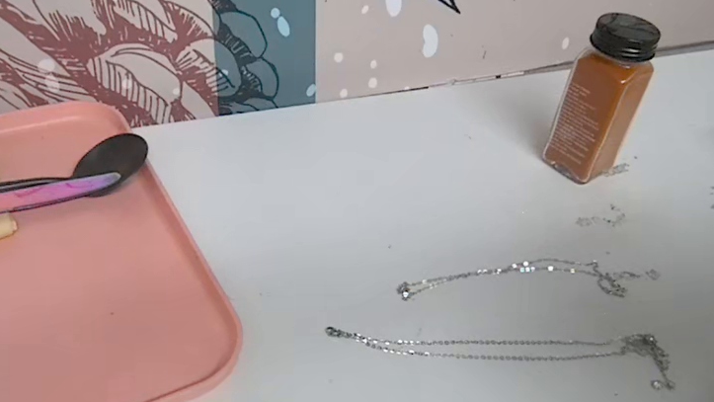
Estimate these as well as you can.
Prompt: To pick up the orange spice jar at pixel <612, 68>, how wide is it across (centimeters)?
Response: 4.9 centimeters

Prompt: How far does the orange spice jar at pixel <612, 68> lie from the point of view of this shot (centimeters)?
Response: 44.7 centimeters

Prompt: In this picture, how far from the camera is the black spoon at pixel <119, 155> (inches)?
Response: 17.3 inches

